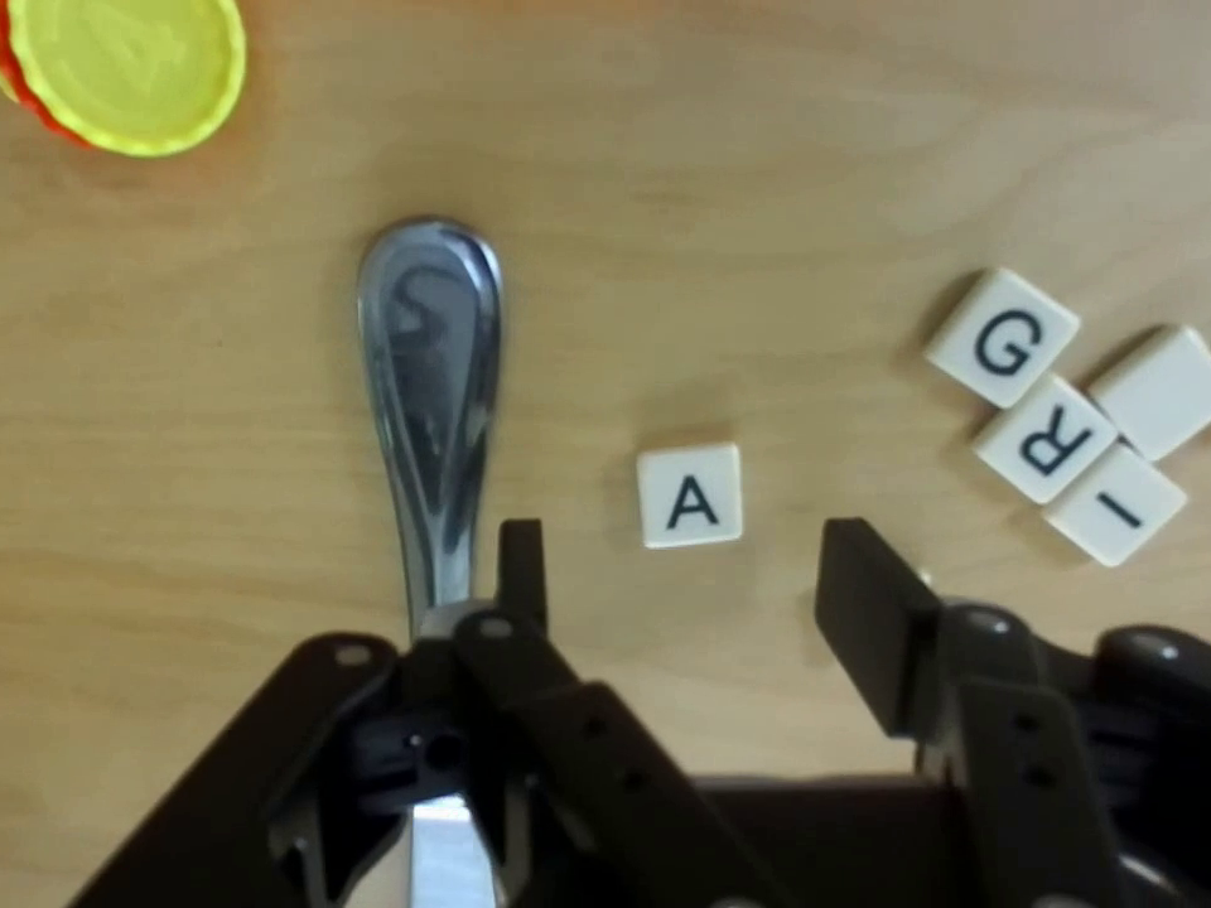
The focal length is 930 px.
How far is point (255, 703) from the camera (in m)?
0.108
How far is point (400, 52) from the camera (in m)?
0.146
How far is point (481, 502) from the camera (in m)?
0.176
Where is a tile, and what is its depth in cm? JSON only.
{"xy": [1003, 336], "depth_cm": 15.7}
